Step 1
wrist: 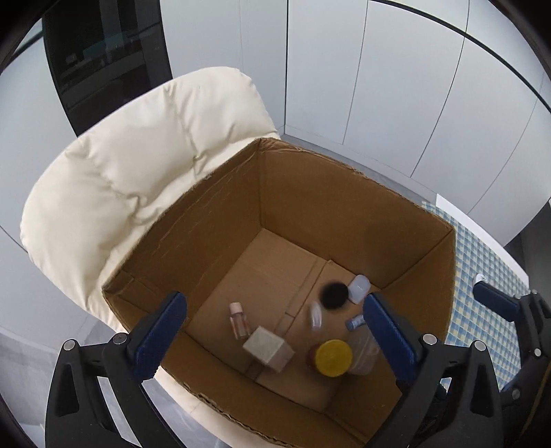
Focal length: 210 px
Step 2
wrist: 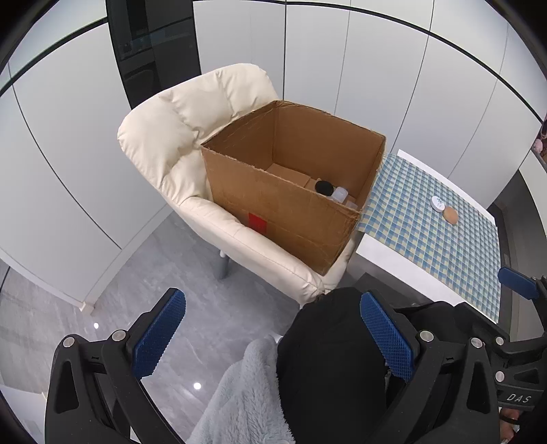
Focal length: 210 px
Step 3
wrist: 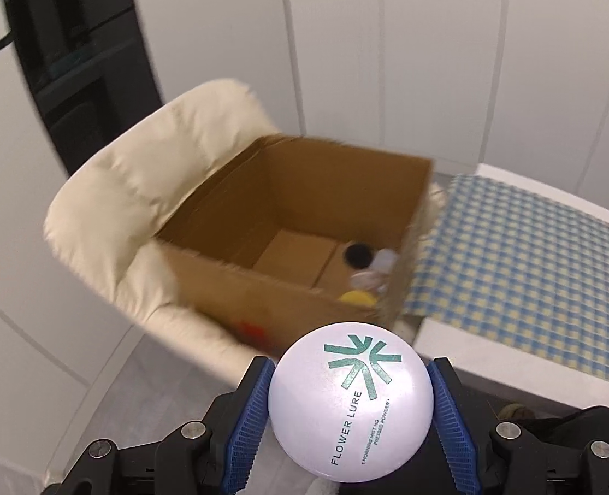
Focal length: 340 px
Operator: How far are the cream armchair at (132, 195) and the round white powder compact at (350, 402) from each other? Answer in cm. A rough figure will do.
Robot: roughly 54 cm
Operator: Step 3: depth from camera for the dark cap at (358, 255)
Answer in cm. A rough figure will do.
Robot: roughly 61 cm
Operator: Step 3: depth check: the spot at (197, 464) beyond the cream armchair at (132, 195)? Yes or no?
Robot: no
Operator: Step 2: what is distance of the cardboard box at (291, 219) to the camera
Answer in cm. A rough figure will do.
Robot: roughly 36 cm
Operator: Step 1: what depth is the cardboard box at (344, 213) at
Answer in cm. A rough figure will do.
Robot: roughly 30 cm
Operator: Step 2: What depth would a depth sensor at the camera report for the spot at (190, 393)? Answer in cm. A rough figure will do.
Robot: roughly 59 cm
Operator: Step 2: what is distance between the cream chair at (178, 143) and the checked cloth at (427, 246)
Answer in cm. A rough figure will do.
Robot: roughly 67 cm
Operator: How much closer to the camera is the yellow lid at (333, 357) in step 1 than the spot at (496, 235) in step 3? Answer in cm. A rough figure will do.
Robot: 31 cm
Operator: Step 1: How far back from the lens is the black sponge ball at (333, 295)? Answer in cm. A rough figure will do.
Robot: roughly 36 cm
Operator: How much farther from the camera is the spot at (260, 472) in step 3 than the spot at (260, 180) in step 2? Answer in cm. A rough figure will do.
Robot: 40 cm
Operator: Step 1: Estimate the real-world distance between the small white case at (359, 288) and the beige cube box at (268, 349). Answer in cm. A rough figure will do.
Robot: roughly 20 cm
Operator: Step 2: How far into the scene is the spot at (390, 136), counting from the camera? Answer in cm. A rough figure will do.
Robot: roughly 116 cm
